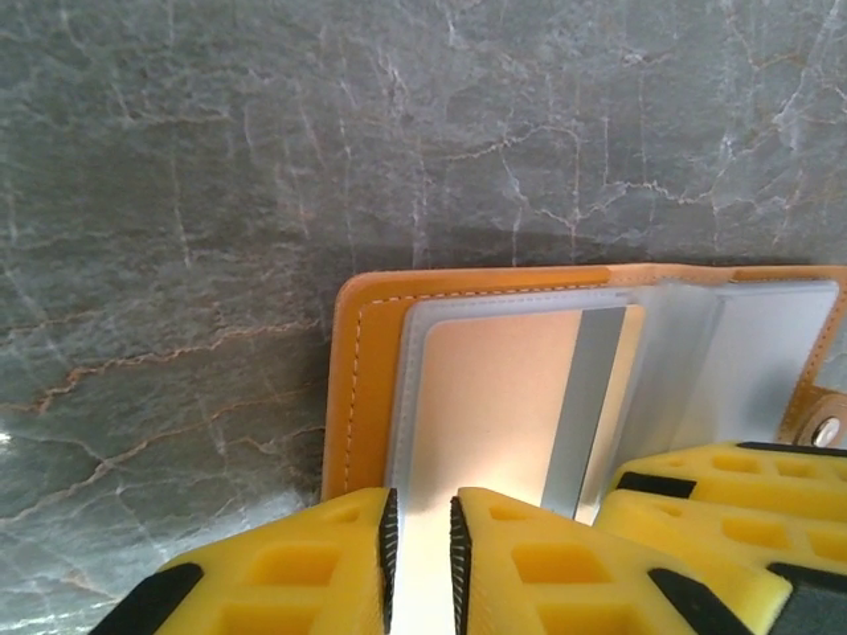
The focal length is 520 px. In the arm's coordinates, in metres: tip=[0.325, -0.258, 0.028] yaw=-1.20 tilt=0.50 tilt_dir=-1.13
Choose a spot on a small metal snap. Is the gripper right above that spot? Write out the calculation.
Small metal snap: pixel (829, 431)
Going straight down, the gripper lands at: (412, 495)
Gap right in the picture ≈ 0.122 m
Gap up in the picture ≈ -0.021 m (measured in the arm's xy plane; from this camera angle, the point appears above the landing spot)
Picture right, in the arm's axes = (cos(yaw), sin(yaw)) = (cos(-1.20), sin(-1.20)) = (0.362, -0.932)
Picture up, in the arm's axes = (-sin(yaw), cos(yaw)) = (0.932, 0.362)
Move = gap right · picture right + gap up · picture up = 0.122 · (0.362, -0.932) + (-0.021) · (0.932, 0.362) = (0.025, -0.121) m
New position = tip + move = (0.325, -0.258) + (0.025, -0.121) = (0.350, -0.379) m
Distance to move = √(0.025² + (-0.121)²) = 0.124 m
Lined up (within 0.02 m)? 0.124 ≥ 0.02, so no
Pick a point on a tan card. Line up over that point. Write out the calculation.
Tan card: pixel (489, 397)
Going straight down, the gripper lands at: (412, 495)
Gap right in the picture ≈ 0.016 m
Gap up in the picture ≈ 0.016 m
Picture right, in the arm's axes = (cos(yaw), sin(yaw)) = (cos(-1.20), sin(-1.20)) = (0.362, -0.932)
Picture up, in the arm's axes = (-sin(yaw), cos(yaw)) = (0.932, 0.362)
Move = gap right · picture right + gap up · picture up = 0.016 · (0.362, -0.932) + 0.016 · (0.932, 0.362) = (0.021, -0.009) m
New position = tip + move = (0.325, -0.258) + (0.021, -0.009) = (0.346, -0.267) m
Distance to move = √(0.021² + (-0.009)²) = 0.023 m
Lined up to begin with (within 0.02 m)? 0.023 ≥ 0.02, so no
